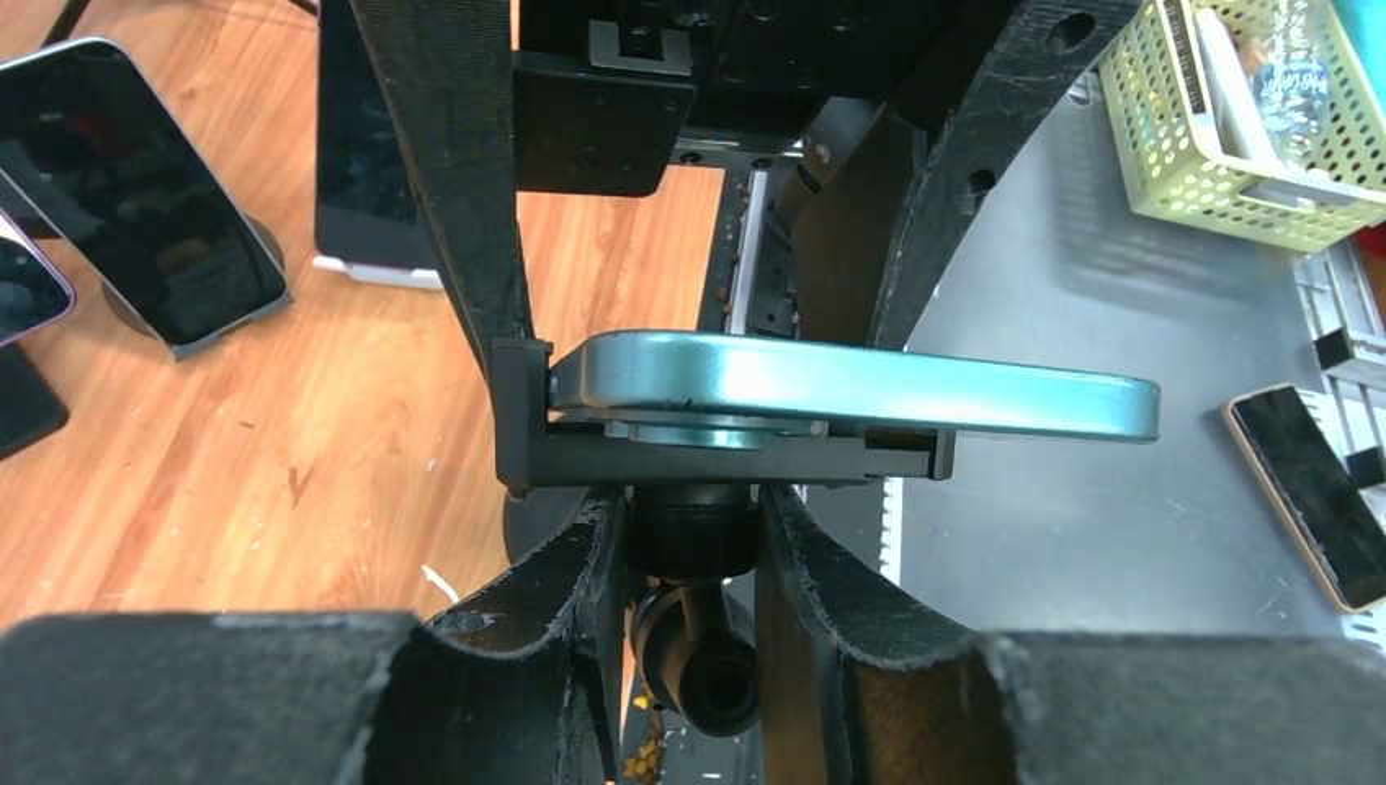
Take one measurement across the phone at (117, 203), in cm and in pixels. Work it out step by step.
True size ≈ 7.0 cm
Edge pixels: (68, 239), (193, 149)
Size in the image = √((193 − 68)² + (239 − 149)²) = 154 px
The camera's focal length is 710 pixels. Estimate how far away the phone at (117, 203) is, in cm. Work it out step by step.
Distance = focal length × true size ÷ size in the image = 710 × 7.0 ÷ 154 = 32.3 cm
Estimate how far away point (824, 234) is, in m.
0.178
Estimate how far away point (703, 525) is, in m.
0.127
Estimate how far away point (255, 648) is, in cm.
3.4
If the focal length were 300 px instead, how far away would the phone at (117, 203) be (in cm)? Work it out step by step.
Distance = focal length × true size ÷ size in the image = 300 × 7.0 ÷ 154 = 13.6 cm
